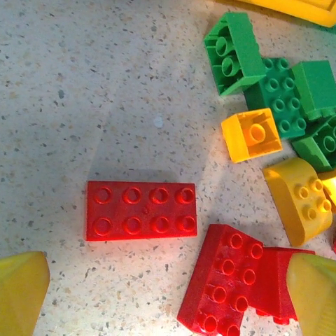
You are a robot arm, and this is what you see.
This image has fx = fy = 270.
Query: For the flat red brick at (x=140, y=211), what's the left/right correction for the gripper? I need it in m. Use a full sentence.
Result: The left-right offset of the flat red brick at (x=140, y=211) with respect to the end effector is 0.014 m to the left.
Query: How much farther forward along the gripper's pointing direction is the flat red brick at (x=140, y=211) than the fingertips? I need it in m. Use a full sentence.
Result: Measured along the approach axis, the fingertips are short of the flat red brick at (x=140, y=211) by 0.055 m.
